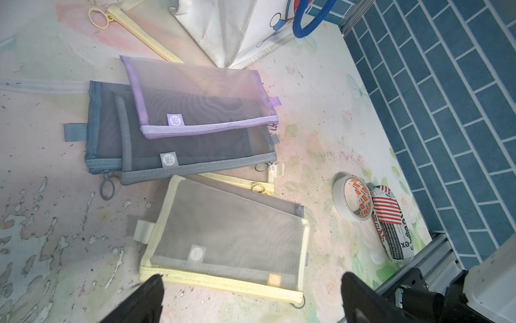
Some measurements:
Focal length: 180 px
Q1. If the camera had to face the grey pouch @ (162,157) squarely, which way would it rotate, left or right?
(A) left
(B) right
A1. (A)

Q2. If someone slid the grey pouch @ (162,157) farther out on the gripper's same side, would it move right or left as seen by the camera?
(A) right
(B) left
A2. (B)

